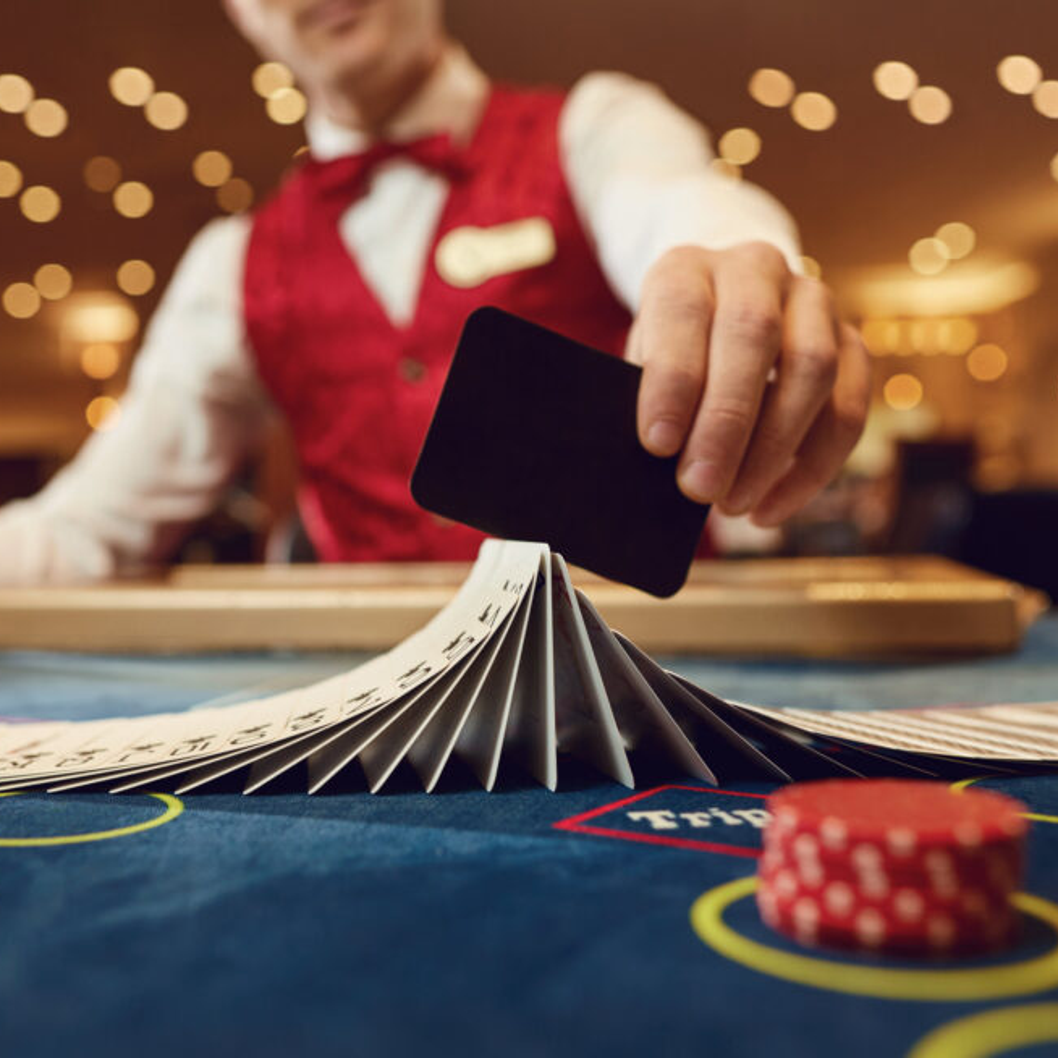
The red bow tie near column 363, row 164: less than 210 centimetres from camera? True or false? True.
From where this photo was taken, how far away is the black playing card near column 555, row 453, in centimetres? 45.3 centimetres.
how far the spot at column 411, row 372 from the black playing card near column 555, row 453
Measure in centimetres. 44.8 centimetres.
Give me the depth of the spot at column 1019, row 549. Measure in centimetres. 122.8 centimetres.
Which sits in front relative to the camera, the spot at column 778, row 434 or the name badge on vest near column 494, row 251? The spot at column 778, row 434.
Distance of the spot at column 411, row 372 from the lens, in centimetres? 89.2 centimetres.
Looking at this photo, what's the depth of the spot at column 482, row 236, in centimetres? 87.8 centimetres.
